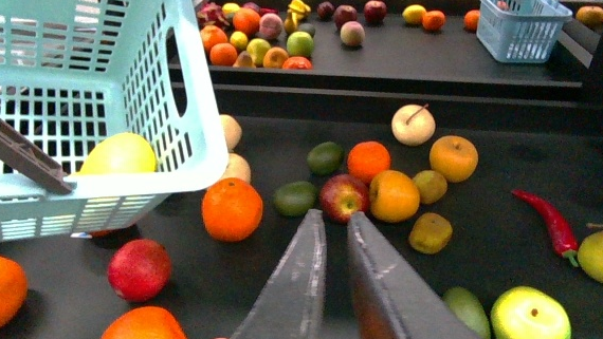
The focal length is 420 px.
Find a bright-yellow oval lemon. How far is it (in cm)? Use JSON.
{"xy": [117, 154], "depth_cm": 42.1}
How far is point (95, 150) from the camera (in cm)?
43.3
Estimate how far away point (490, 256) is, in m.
0.640
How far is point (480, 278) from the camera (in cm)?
60.7
